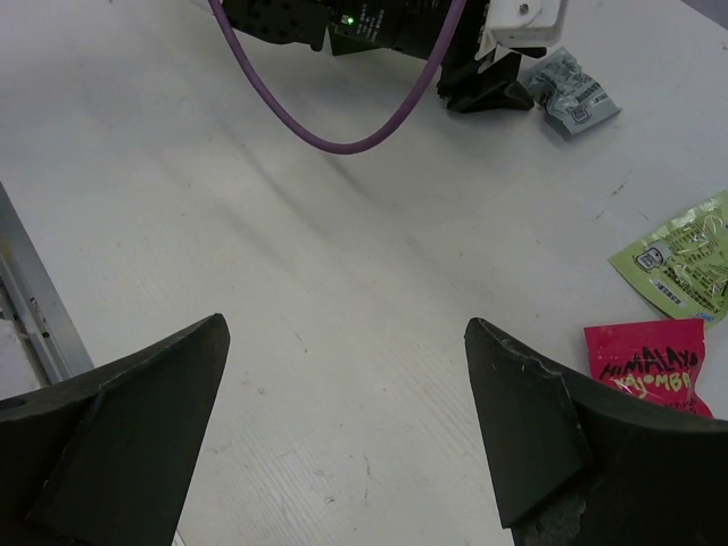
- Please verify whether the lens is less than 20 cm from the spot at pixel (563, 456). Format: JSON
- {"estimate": true}
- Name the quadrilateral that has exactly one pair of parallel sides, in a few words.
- A trapezoid (or trapezium)
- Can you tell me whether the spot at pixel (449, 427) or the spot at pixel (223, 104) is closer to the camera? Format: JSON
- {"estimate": "spot at pixel (449, 427)"}
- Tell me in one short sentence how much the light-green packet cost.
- I can't tell the light-green packet's price from the photo.
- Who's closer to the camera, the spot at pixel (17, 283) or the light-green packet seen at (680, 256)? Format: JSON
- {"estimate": "light-green packet seen at (680, 256)"}
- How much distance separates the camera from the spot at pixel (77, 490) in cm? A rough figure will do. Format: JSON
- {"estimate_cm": 7}
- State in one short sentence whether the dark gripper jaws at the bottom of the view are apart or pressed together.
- The gripper jaws are apart.
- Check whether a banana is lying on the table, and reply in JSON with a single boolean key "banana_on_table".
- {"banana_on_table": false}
